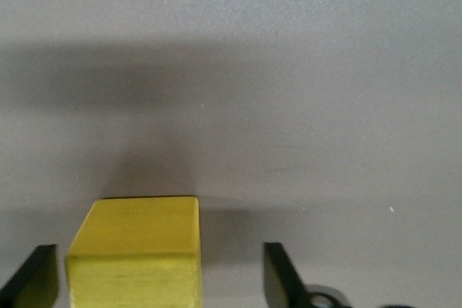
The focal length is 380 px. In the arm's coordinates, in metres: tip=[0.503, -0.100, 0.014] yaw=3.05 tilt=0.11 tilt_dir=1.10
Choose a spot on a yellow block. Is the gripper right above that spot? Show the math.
Yellow block: pixel (134, 255)
Going straight down, the gripper lands at: (160, 253)
Error right in the picture ~ -0.006 m
Error up in the picture ~ 0.015 m
Picture right, in the arm's axes = (cos(yaw), sin(yaw)) = (cos(3.05), sin(3.05)) = (-0.996, 0.091)
Picture up, in the arm's axes = (-sin(yaw), cos(yaw)) = (-0.091, -0.996)
Move = error right * picture right + error up * picture up = -0.006 * (-0.996, 0.091) + 0.015 * (-0.091, -0.996) = (0.005, -0.015) m
Target = tip + move = (0.503, -0.100) + (0.005, -0.015) = (0.508, -0.115) m
Length of the move = sqrt(0.005**2 + (-0.015)**2) = 0.016 m
Lined up (within 0.02 m)? 0.016 < 0.02, so yes
